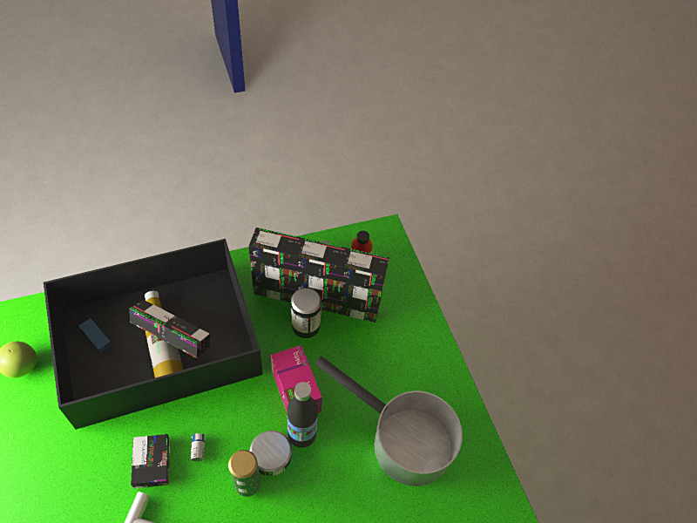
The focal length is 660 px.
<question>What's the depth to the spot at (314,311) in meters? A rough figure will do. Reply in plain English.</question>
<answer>It's about 1.4 metres away.</answer>
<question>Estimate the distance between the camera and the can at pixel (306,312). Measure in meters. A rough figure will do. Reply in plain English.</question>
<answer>It's 1.4 metres away.</answer>
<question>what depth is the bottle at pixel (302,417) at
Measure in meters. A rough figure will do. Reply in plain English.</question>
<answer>Close to 1.3 metres.</answer>
